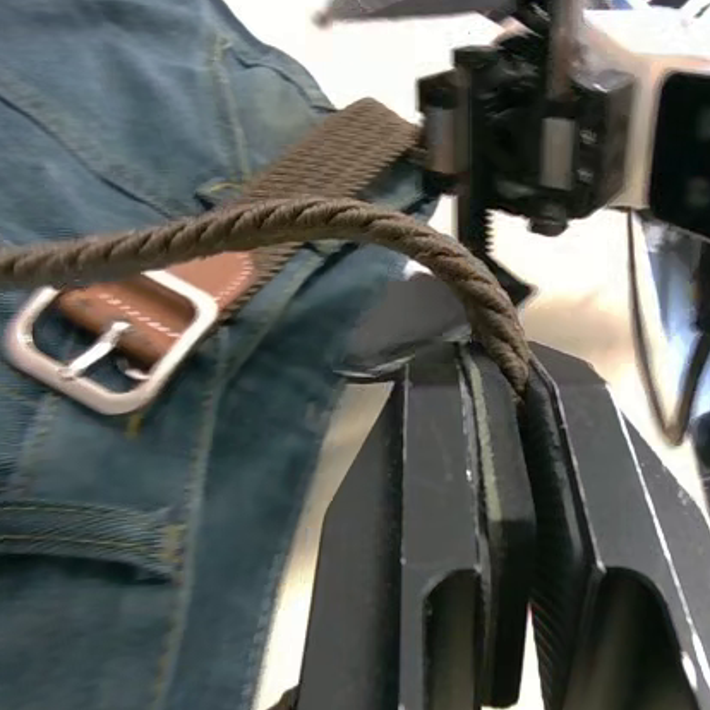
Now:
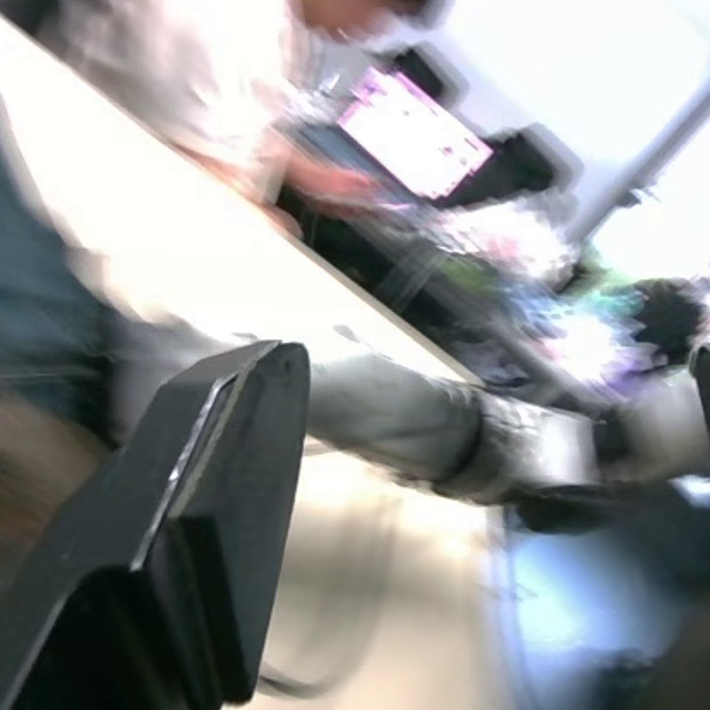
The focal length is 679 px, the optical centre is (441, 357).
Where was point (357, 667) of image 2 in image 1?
hidden
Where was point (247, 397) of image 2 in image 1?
on the gripper
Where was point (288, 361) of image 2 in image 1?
on the gripper
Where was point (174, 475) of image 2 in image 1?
on the gripper
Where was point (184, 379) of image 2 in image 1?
on the gripper
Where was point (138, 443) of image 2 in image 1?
on the gripper
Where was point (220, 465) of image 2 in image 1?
on the gripper
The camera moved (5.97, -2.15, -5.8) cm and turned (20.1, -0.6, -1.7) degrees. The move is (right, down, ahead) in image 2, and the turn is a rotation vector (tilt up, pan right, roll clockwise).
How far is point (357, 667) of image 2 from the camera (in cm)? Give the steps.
Same point in image 1: hidden, so can't triangulate
Depth ≈ 31.3 cm
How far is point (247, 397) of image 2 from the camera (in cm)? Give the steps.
Same point in image 1: it moves with the camera, so can't triangulate
Depth ≈ 7.6 cm
